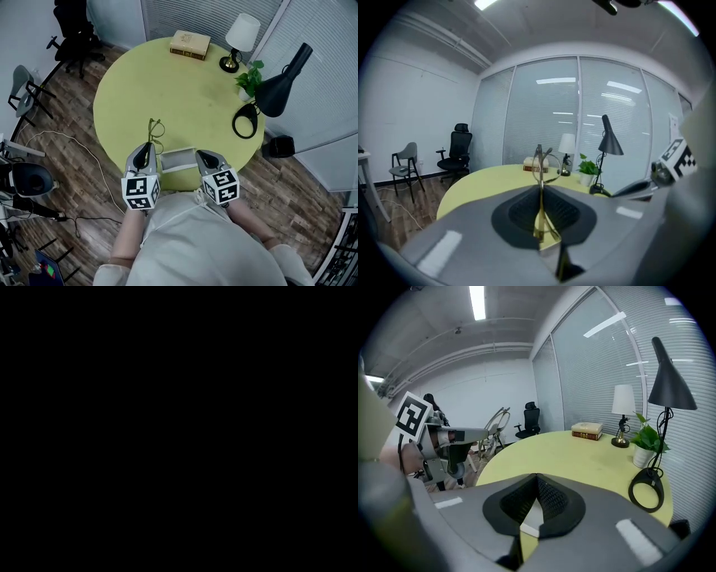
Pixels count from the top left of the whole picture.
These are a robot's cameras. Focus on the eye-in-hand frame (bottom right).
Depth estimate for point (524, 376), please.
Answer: 2.24m
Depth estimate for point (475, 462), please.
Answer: 1.71m
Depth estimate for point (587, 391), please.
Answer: 0.86m
